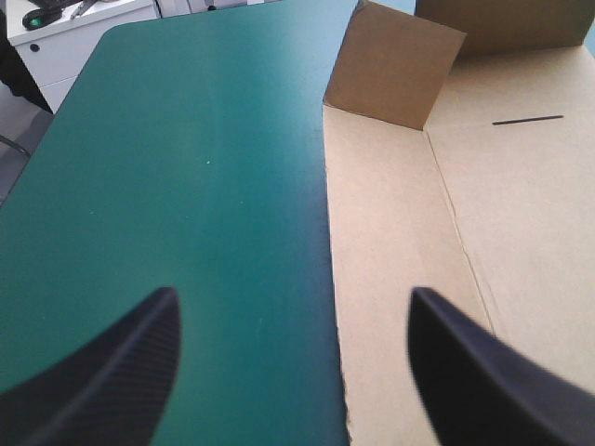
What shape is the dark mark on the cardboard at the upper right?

A thin, straight line

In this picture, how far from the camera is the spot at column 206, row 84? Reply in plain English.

The spot at column 206, row 84 lies at roughly 54.0 centimetres from the camera.

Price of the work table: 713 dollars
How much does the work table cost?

The work table costs 713 dollars.

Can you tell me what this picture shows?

A wrist or gripper camera looks over a work surface with flat cardboard lying on part of it, and two blurry dark gripper fingers show at the bottom.

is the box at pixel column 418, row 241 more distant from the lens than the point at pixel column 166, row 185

No.

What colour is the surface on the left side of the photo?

It is a dark teal green.

